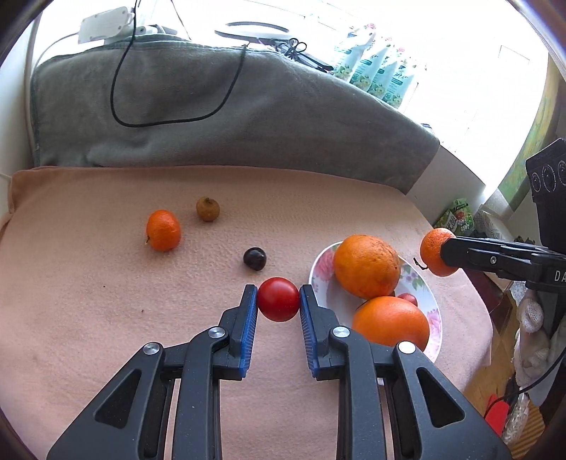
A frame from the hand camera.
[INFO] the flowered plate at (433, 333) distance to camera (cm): 18.5
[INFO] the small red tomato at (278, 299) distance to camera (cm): 11.0
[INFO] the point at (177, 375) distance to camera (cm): 6.4
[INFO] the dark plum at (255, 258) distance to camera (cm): 21.6
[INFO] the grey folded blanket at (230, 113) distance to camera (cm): 24.8
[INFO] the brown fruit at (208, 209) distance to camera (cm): 23.6
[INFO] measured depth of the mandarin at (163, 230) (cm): 18.5
